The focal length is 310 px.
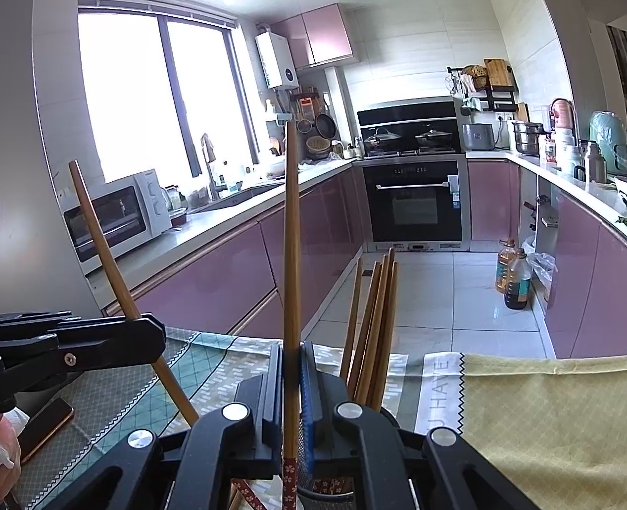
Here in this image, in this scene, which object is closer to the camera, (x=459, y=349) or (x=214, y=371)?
(x=214, y=371)

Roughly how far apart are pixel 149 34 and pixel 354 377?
2138 millimetres

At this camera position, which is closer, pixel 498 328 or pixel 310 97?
pixel 498 328

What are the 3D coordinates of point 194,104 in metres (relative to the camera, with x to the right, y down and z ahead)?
(-0.780, -1.040, 1.769)

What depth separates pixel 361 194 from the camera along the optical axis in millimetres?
2424

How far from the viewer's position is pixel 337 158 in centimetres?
262.8

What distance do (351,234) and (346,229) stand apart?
128mm

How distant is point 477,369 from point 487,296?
5.287 feet

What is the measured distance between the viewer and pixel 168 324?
787 mm

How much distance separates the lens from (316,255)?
176.1 cm

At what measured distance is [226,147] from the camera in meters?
2.10

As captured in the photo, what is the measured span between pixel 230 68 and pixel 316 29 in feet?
2.83

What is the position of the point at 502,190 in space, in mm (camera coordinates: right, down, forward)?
(1428, -508, 1940)

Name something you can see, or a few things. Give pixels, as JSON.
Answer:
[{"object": "phone", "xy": [44, 427]}, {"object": "yellow cloth", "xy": [558, 432]}, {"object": "black mesh holder", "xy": [331, 506]}]

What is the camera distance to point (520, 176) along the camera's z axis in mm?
1623

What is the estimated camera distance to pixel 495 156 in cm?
183.7

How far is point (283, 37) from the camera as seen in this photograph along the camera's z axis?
7.292 feet
